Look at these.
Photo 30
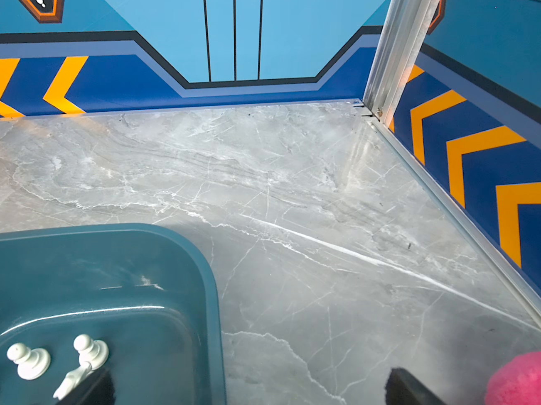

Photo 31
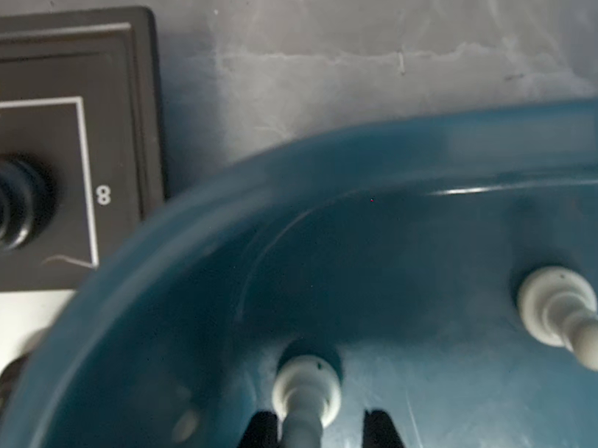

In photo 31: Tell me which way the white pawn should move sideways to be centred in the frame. left
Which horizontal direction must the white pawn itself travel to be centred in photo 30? right
